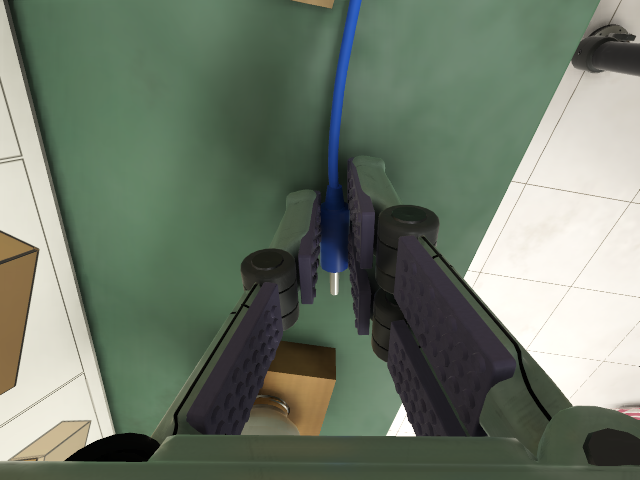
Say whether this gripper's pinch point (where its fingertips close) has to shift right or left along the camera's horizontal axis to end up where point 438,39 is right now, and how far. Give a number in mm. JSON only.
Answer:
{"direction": "right", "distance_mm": 37}

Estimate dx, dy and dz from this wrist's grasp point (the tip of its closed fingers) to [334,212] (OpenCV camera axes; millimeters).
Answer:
(0, -7, 3)

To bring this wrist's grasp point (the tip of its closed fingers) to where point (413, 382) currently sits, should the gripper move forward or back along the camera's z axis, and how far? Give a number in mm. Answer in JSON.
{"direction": "back", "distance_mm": 49}

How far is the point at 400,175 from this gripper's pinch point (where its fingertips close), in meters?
0.045

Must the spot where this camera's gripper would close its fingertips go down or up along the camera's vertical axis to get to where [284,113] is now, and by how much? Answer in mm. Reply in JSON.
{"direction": "up", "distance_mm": 47}

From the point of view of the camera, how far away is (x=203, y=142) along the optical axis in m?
0.149

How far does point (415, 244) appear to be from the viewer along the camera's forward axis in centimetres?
7.8

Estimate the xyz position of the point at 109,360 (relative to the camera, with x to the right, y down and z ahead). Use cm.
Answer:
(-13.3, 7.6, 22.5)

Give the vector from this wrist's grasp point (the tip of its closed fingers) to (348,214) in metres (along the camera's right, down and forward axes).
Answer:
(0.006, -0.006, 0.006)

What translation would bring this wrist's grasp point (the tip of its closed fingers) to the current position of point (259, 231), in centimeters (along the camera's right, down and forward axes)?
(-3.4, -0.1, 4.1)

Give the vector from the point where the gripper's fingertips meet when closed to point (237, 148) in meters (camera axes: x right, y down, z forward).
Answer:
(-0.040, -0.035, 0.019)

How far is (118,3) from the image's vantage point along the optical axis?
4.85 inches

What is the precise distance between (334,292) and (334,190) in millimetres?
49

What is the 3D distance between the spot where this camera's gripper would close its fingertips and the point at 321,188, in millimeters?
34

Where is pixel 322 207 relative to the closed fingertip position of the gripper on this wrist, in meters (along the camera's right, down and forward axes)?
(-0.004, -0.009, 0.006)

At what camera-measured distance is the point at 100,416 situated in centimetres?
24.1

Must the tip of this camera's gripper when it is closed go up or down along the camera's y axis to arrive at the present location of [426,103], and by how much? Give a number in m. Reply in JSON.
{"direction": "up", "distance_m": 0.049}

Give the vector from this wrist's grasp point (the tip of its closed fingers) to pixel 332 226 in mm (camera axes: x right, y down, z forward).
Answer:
(-1, -2, 6)
